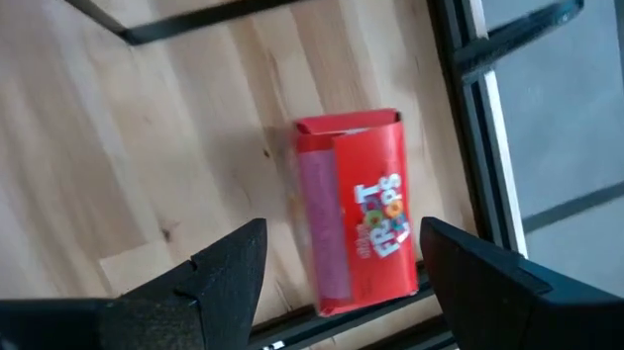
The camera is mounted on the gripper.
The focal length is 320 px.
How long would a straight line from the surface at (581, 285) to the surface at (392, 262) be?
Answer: 6.3 centimetres
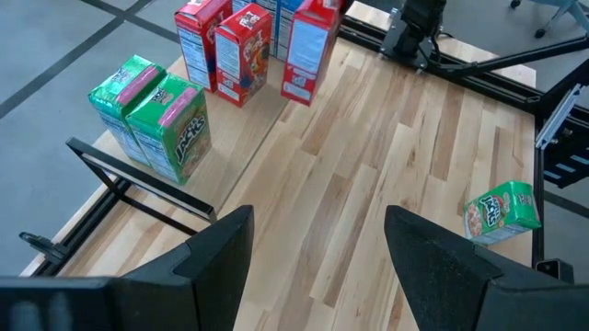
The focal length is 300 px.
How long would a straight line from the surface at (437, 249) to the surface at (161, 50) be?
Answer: 210.7 centimetres
